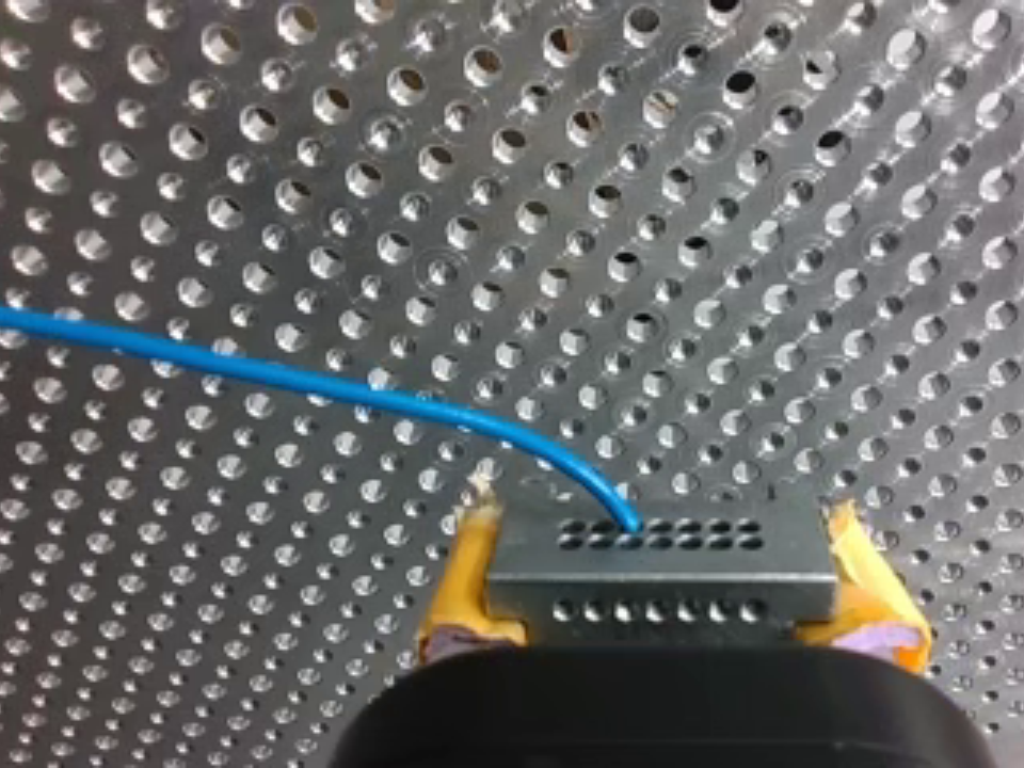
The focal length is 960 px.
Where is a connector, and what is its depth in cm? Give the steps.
Position in the image: (664, 555)
Edges: (491, 571), (833, 571)
Size in pixels = 833 - 491 = 342 px
Actual size ≈ 4.0 cm
Depth = focal length × actual size / size in pixels = 960 × 4.0 / 342 = 11.2 cm
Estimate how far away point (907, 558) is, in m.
0.33
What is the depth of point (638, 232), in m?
0.26
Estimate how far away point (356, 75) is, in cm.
23.8
